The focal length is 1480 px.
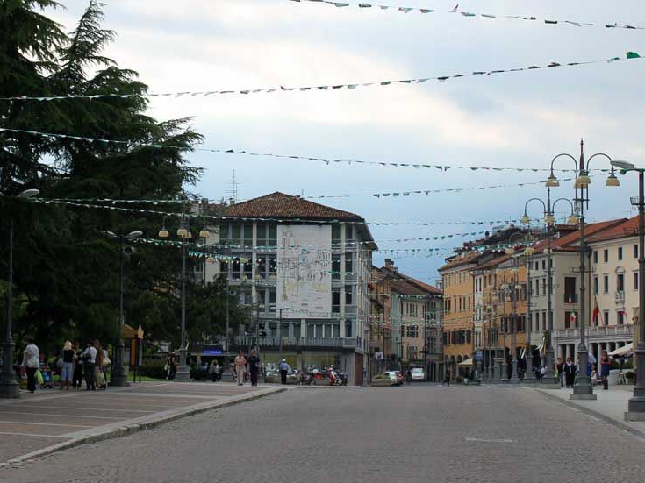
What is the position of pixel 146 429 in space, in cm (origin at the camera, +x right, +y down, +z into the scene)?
(-331, 352, 2766)

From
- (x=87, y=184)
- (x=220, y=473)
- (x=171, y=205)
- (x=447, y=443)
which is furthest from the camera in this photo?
(x=171, y=205)

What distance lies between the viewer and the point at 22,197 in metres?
34.6

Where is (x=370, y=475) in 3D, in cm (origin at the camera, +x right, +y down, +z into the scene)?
(55, 268, 1690)

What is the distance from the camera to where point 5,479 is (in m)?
16.6

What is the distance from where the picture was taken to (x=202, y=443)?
23181 mm

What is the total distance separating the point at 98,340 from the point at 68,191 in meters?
14.2

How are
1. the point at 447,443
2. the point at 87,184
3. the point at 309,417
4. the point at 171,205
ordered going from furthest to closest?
the point at 171,205 → the point at 87,184 → the point at 309,417 → the point at 447,443

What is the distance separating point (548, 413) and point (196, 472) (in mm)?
20407

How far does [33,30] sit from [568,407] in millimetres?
18262

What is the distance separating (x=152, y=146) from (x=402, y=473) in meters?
27.6

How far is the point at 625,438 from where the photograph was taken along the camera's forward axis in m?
26.4

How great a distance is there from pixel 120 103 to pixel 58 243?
6.18 meters

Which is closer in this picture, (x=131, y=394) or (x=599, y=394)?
(x=131, y=394)

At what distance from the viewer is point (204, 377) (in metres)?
76.6

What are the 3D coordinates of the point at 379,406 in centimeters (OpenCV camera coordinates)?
(150, 433, 3883)

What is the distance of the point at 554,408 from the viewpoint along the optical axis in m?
39.7

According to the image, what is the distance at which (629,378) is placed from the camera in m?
74.6

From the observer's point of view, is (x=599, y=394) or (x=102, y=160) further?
(x=599, y=394)

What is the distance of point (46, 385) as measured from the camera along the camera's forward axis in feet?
163

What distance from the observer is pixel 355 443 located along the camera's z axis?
887 inches

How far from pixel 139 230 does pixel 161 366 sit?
10418 millimetres

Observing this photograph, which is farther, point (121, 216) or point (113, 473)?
point (121, 216)
